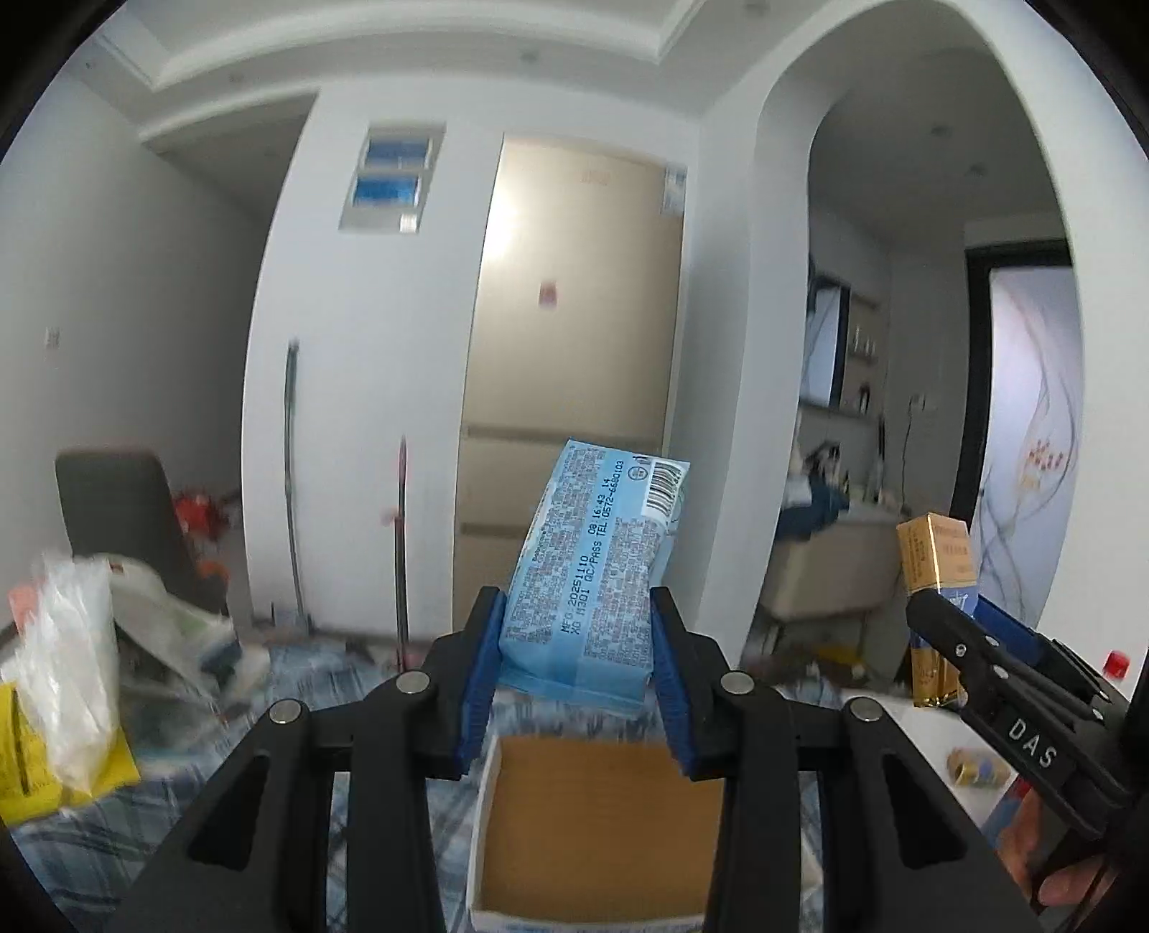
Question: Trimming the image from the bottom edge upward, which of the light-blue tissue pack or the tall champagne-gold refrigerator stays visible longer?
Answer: the tall champagne-gold refrigerator

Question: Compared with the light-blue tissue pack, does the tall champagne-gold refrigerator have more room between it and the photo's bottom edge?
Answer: yes

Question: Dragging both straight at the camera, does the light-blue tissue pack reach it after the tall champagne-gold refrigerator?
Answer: no

